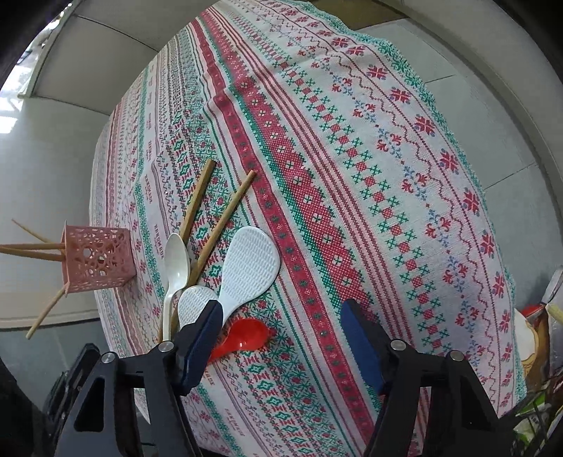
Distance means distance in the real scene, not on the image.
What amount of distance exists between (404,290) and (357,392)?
8.2 cm

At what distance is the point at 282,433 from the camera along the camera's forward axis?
0.493 feet

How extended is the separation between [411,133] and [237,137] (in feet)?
0.449

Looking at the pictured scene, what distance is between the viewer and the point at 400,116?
11.0 centimetres

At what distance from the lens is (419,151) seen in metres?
0.107

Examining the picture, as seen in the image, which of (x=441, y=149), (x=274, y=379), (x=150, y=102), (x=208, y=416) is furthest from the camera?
(x=150, y=102)

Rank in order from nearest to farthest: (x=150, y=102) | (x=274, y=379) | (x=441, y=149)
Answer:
(x=441, y=149) < (x=274, y=379) < (x=150, y=102)

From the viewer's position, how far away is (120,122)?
0.325 meters

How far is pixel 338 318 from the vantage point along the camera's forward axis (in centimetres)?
13.2

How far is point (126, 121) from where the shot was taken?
1.006 ft

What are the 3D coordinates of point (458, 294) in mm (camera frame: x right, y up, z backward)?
(108, -29, -98)

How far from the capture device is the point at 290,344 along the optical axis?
0.148 m

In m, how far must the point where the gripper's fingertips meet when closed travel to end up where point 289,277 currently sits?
0.024

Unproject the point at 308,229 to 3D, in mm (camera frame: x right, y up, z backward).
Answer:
(17, 11, -141)

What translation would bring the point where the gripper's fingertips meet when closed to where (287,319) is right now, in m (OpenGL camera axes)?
(0.002, -0.015, -0.020)

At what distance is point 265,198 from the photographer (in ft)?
0.509

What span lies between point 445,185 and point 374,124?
6.1 cm

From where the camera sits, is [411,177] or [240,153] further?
[240,153]

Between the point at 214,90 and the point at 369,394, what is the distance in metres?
0.321

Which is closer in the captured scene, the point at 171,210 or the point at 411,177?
the point at 411,177

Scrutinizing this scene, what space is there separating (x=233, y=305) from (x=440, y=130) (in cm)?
19.8

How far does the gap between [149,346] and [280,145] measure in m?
0.292

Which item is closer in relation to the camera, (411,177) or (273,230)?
(411,177)

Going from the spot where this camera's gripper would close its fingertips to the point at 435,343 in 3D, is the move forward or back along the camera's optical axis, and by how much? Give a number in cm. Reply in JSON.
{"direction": "back", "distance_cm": 2.6}

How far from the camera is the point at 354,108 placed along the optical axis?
124mm

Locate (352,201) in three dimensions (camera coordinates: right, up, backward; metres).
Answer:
(0.044, 0.028, -0.129)

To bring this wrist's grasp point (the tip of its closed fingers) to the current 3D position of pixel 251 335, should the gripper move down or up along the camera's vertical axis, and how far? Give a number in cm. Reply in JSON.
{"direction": "down", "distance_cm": 3.1}
